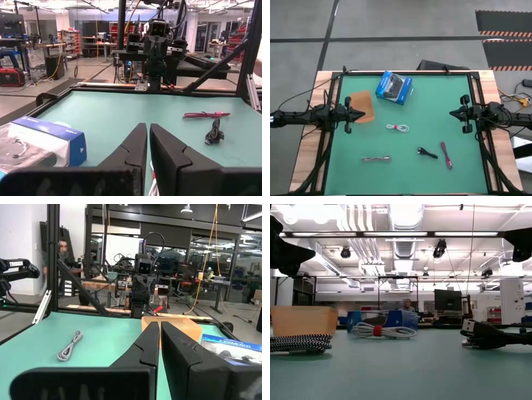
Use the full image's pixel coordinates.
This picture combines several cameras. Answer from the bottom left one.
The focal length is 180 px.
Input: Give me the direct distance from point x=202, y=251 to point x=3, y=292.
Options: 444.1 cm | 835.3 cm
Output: 444.1 cm
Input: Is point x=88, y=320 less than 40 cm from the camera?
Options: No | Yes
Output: No
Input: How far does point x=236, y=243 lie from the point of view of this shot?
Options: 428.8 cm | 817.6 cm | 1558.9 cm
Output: 428.8 cm
